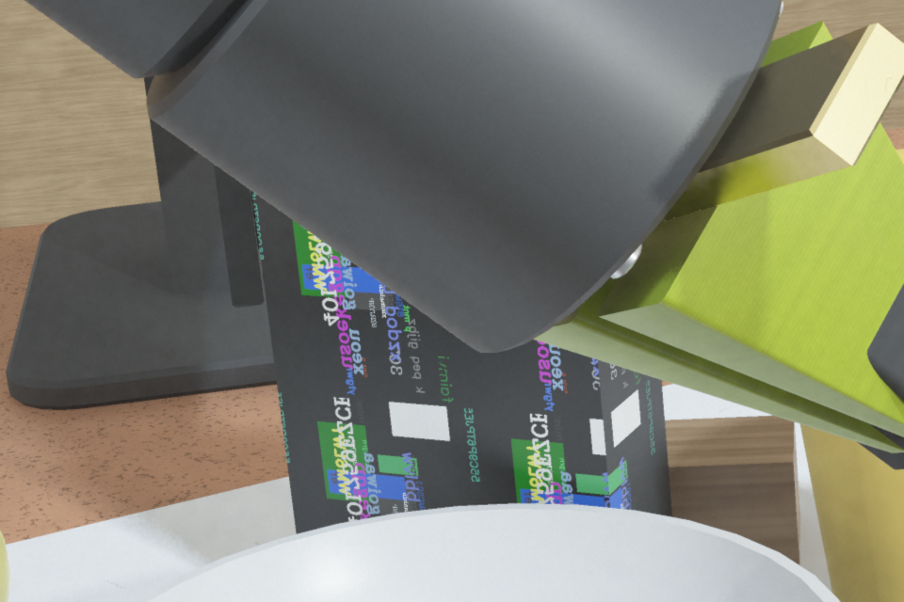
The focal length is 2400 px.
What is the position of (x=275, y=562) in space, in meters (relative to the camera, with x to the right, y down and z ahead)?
(-0.039, 0.057, 0.526)

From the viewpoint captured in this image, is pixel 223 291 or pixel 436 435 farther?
pixel 223 291

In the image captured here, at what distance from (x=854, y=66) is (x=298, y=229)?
12.80 inches

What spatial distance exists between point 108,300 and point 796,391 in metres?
0.585

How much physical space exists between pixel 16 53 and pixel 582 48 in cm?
268.4

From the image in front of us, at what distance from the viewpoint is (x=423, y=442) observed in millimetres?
554

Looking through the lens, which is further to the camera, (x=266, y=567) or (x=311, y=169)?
(x=266, y=567)

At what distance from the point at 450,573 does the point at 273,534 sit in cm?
12.2

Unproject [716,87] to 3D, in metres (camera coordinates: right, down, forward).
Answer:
(0.028, -0.022, 0.252)

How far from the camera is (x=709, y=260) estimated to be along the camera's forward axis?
260 mm

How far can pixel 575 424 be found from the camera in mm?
533

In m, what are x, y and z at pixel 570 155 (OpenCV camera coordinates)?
(0.012, -0.015, 0.249)

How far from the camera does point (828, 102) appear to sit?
233mm

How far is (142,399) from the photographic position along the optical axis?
76.4 centimetres

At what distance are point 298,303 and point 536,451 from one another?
6.6cm

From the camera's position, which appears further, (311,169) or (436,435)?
(436,435)

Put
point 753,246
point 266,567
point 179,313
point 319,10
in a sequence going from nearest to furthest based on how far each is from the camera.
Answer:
point 319,10 → point 753,246 → point 266,567 → point 179,313

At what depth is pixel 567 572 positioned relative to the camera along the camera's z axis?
529 millimetres

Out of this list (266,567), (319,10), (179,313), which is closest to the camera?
(319,10)

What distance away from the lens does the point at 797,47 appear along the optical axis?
0.270 metres

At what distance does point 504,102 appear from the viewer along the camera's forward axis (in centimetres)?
24.7

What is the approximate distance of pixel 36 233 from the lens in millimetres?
978
